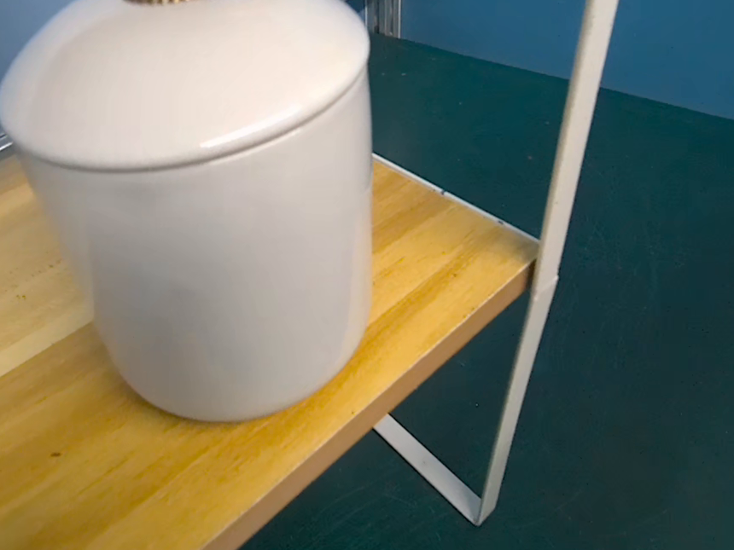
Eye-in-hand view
What is the longest measurement of the domed lid at (137, 84)? Round it.
0.07 m.

Range to the domed lid at (137, 84)? Round it.
0.09 m.

What's the 3D distance the white canister at (183, 117) to the domed lid at (137, 84)? Round it.
0.01 m.

